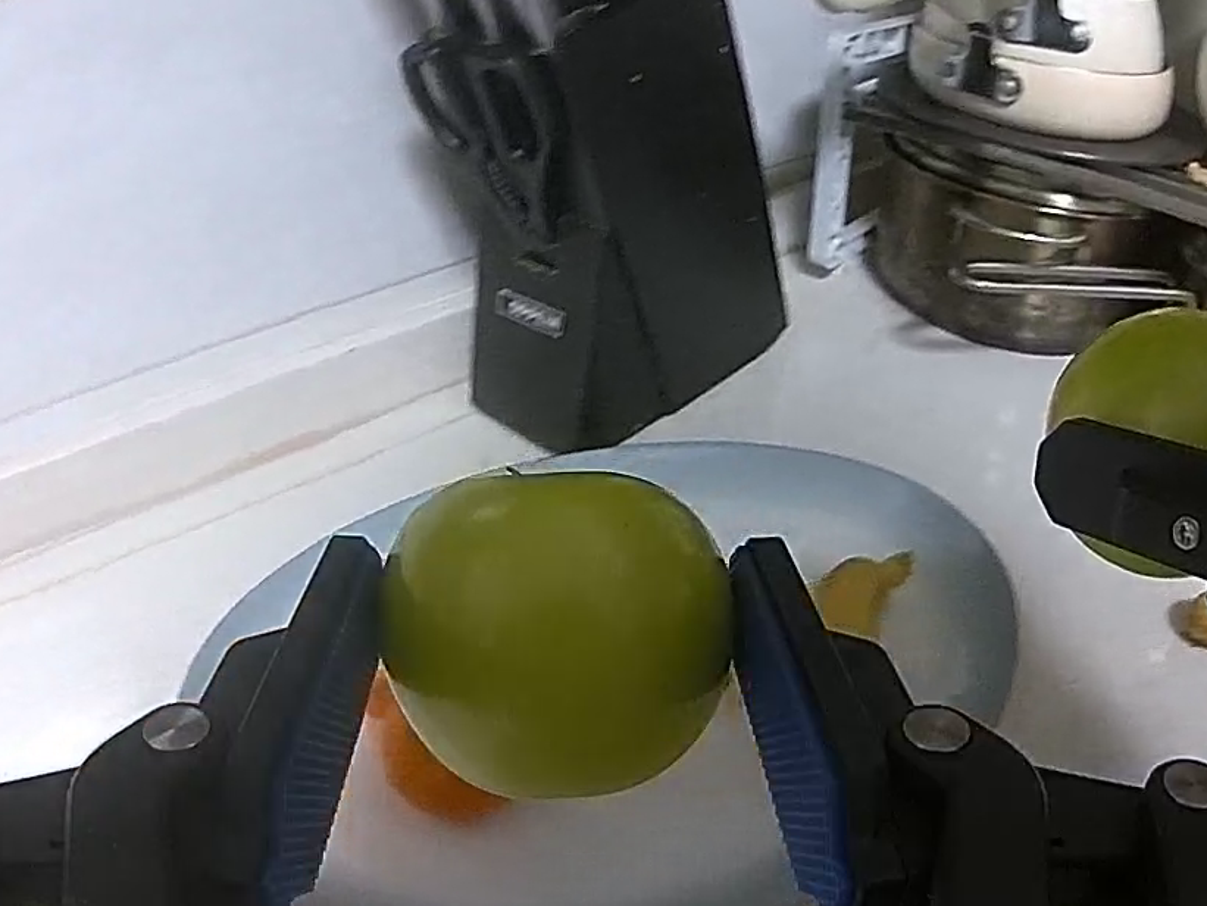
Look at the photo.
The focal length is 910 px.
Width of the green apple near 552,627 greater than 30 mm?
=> yes
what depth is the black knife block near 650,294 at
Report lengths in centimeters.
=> 41 cm from the camera.
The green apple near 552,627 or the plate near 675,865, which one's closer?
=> The green apple.
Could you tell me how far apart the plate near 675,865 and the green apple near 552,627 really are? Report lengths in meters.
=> Somewhere around 0.19 m.
